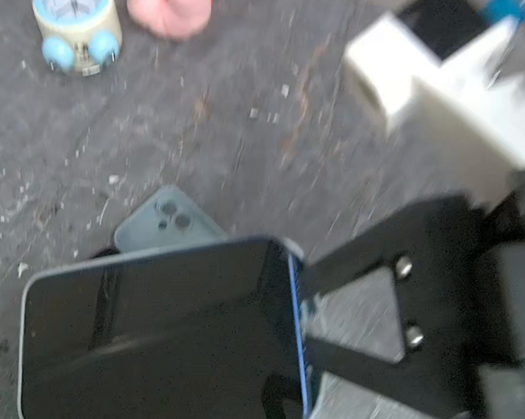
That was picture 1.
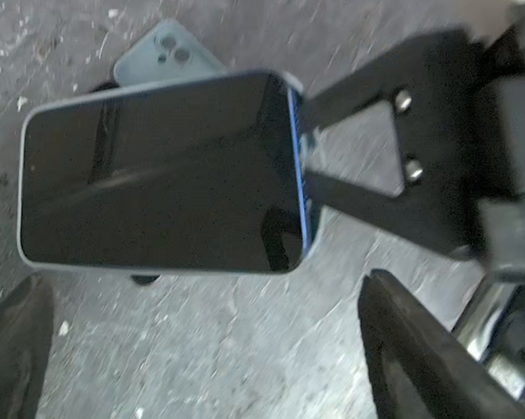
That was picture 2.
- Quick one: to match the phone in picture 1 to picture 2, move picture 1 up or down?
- up
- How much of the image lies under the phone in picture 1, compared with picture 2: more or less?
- less
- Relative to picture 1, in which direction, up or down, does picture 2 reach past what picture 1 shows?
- down
